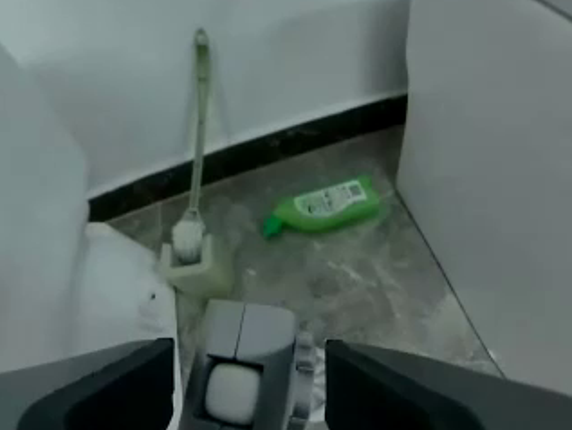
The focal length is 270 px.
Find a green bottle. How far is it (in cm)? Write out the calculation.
Position in the image: (323, 210)
Edges: (264, 227), (376, 194)
Size in the image = √((376 - 264)² + (227 - 194)²) = 117 px
True size ≈ 22.1 cm
Depth = focal length · true size / size in the image = 270 · 22.1 / 117 = 51.0 cm
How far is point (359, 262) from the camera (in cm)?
46.4
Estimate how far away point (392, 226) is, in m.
0.484
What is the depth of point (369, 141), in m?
0.601
